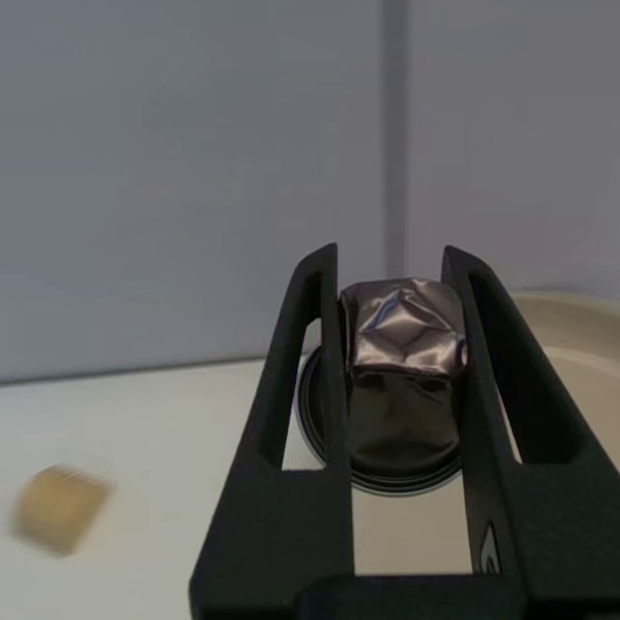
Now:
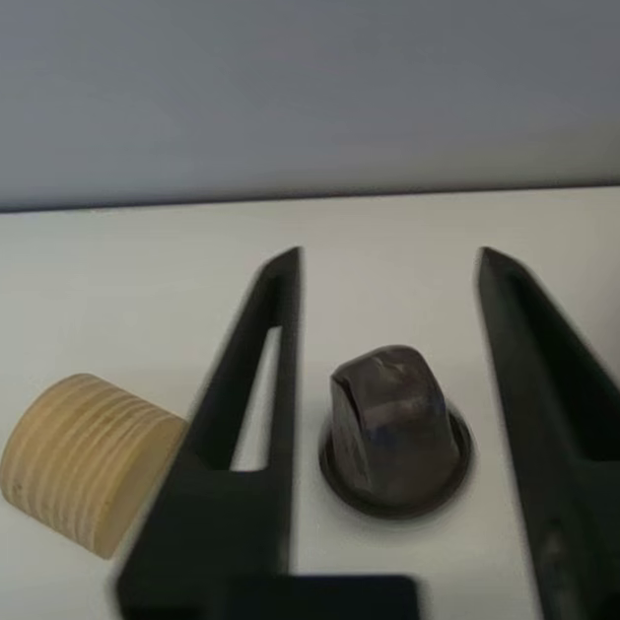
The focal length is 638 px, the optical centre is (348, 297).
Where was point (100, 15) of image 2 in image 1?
[65, 293]
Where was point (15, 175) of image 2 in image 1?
[16, 366]
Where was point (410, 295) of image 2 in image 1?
[231, 418]
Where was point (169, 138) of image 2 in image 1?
[101, 343]
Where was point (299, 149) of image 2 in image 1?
[171, 344]
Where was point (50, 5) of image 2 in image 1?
[42, 290]
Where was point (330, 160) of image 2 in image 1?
[189, 348]
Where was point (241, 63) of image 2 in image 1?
[135, 308]
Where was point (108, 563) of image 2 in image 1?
[63, 565]
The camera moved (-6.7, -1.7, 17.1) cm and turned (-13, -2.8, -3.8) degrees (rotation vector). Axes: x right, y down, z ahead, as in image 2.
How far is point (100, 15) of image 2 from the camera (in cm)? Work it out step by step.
Match in image 1: (65, 293)
Lens distortion: small
With the camera's turn undone = (65, 293) rotated by (13, 2.8, 3.8) degrees = (99, 129)
Parallax in y = 129 − 15 = 114 px
Pixels from centre = 129 − 297 = -168 px
Depth = (focal length × move down − pixels from centre × move ahead) ÷ parallax = (638 × (-1.7) − (-168) × 17.1) ÷ 114 = (-1084.6 − (-2872.8)) ÷ 114 = 1788.2 ÷ 114 = 15.7 cm
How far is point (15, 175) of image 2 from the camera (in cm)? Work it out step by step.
Match in image 1: (16, 366)
Lens distortion: small
With the camera's turn undone = (16, 366) rotated by (13, 2.8, 3.8) degrees = (54, 200)
Parallax in x = 54 − 15 = 39 px
Pixels from centre = 54 − 348 = -294 px
Depth = (focal length × move right − pixels from centre × move ahead) ÷ parallax = (638 × (-6.7) − (-294) × 17.1) ÷ 39 = (-4274.6 − (-5027.4)) ÷ 39 = 752.8 ÷ 39 = 19.3 cm
